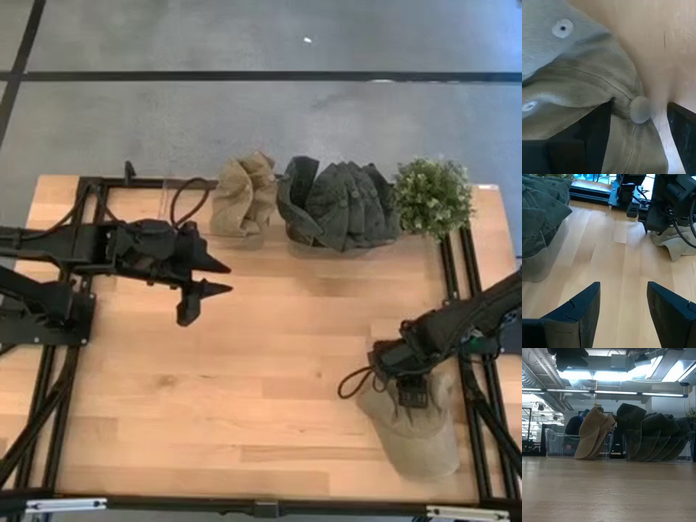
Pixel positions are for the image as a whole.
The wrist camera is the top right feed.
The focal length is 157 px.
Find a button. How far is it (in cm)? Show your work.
Pixel: (640, 109)
Edge pixels: (640, 96), (640, 123)
Apparent size = 123 - 96 = 27 px
Physical size: about 1.7 cm
Distance from the camera = focal length * physical size / apparent size = 157 * 1.7 / 27 = 9.9 cm
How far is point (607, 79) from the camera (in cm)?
8.8
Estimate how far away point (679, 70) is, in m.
0.091
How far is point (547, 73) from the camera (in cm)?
8.6
